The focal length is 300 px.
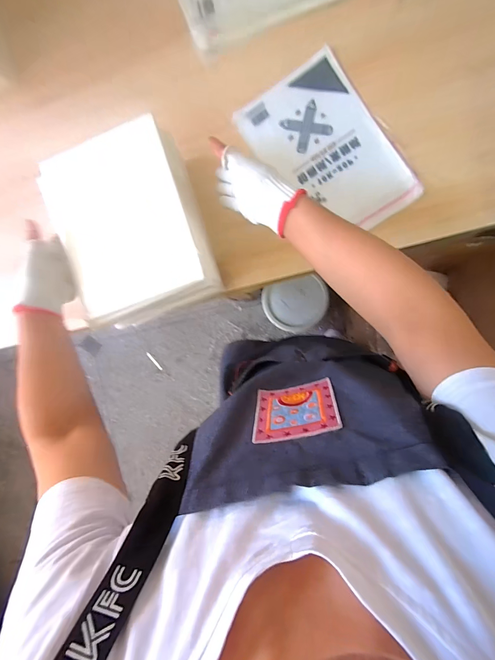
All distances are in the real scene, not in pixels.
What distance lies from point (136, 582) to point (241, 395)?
17.8cm

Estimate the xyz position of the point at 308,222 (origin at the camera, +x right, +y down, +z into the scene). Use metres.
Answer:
(0.072, -0.127, 0.351)

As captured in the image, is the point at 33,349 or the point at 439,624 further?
the point at 33,349

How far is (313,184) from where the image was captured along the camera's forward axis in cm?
54.3

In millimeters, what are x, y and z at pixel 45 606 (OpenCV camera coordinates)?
(-127, 174, 186)

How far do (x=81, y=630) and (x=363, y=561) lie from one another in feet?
0.543

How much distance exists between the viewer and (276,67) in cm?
58.4

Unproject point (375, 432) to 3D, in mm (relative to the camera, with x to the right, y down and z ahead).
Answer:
(98, 79, 228)

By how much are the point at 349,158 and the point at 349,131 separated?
0.143 ft

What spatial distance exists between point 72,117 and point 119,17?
9.26 inches

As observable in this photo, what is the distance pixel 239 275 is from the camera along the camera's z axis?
1.874 feet

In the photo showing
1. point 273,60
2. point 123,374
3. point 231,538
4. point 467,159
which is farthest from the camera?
point 123,374

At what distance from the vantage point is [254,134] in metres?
0.550

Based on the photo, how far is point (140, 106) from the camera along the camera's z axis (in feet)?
2.029

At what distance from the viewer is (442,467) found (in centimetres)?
18.2

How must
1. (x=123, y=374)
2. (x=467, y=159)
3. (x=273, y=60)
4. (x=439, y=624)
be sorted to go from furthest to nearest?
(x=123, y=374) > (x=273, y=60) > (x=467, y=159) > (x=439, y=624)

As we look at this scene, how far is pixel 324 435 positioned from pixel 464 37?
2.169 ft

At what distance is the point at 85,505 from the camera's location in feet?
0.850

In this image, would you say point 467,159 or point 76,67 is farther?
point 76,67

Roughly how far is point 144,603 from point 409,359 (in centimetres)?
28.9

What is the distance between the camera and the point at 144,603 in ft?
0.593

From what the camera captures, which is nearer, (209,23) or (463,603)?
(463,603)

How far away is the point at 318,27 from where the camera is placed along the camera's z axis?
1.775ft
